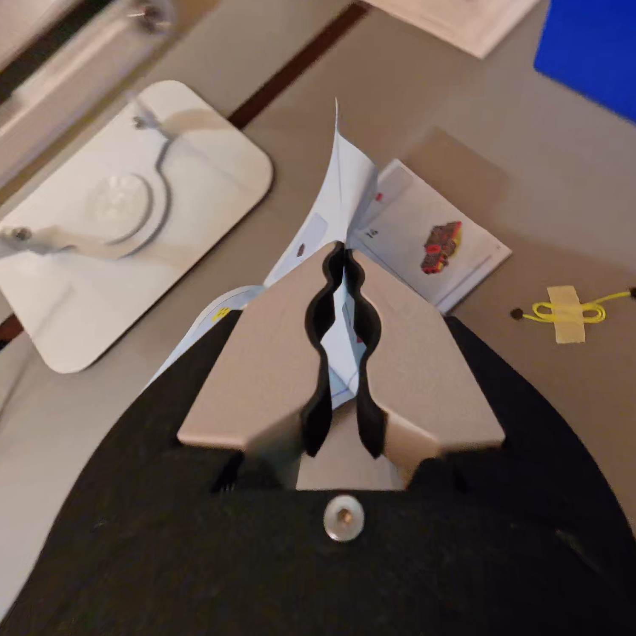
the spot at x=268, y=210 camera distance ... 10.2 inches
the booklet page near x=350, y=185 z-depth ... 5.4 inches
the spot at x=607, y=621 depth from viewpoint ... 1.6 inches
